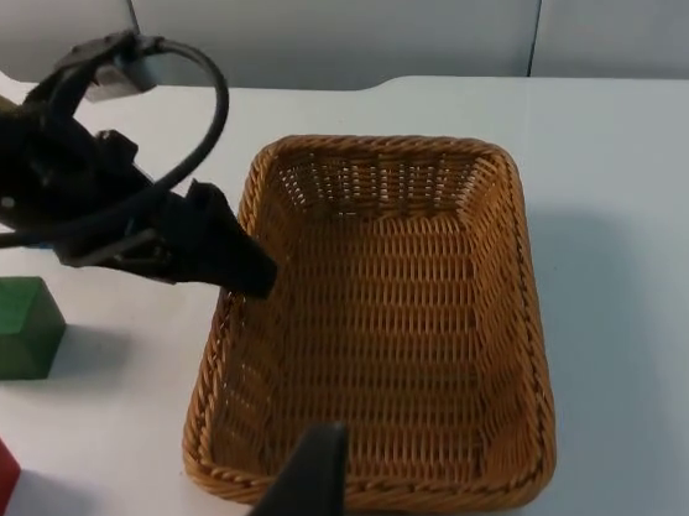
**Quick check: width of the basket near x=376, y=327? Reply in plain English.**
Around 20.4 cm across.

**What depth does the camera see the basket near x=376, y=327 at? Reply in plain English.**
Maybe 53.6 cm.

